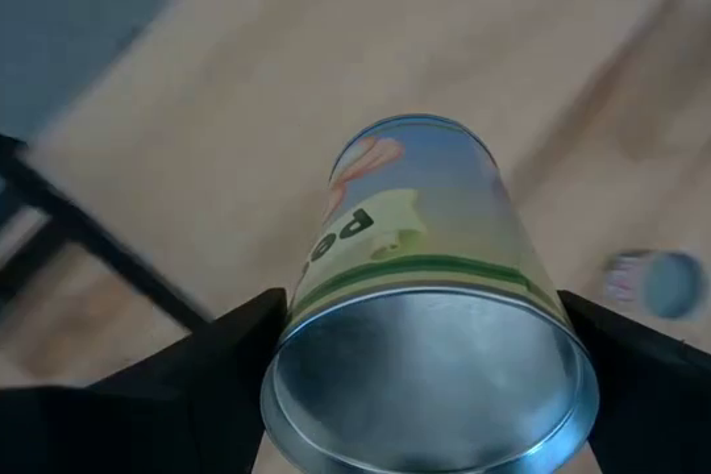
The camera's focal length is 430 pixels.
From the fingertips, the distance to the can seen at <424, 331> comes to 1.9 centimeters.
